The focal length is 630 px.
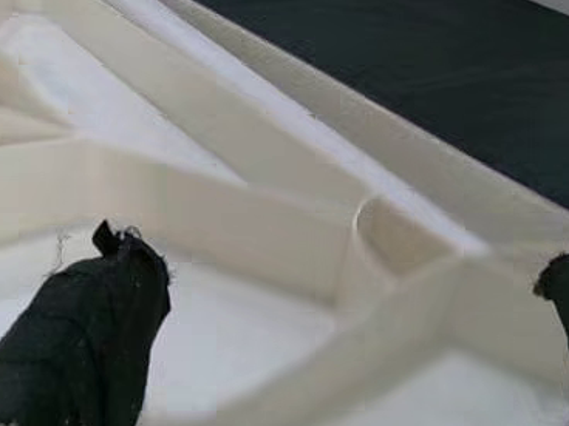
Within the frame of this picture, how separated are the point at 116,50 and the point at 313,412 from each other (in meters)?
0.25

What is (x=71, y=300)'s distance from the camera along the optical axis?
0.08m

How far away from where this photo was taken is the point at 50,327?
0.243 feet

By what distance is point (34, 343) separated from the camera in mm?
72

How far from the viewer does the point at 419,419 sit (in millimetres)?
158

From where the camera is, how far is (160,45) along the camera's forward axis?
311mm

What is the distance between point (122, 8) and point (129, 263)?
0.966 ft

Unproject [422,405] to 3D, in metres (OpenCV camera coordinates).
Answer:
(0.035, 0.049, 0.161)

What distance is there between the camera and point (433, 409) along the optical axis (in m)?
0.16

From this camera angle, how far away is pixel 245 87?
10.86 inches

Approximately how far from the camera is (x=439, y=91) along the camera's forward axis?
0.40m

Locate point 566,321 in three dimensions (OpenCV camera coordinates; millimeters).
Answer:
(44, 17, 97)

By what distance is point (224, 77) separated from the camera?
0.923ft

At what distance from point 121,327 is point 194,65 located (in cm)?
22.3

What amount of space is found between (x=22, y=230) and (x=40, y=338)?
0.499ft

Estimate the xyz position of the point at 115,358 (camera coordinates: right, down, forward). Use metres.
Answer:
(-0.021, 0.018, 0.082)

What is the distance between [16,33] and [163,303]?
1.066ft
